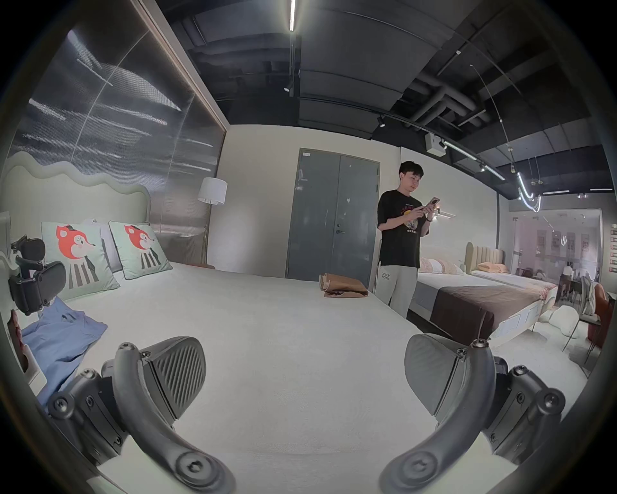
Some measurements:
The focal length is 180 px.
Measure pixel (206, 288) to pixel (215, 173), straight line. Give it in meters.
2.60 m.
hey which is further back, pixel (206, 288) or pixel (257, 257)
Pixel (257, 257).
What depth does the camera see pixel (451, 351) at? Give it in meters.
0.08 m.
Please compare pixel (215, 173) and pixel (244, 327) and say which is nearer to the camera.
Pixel (244, 327).
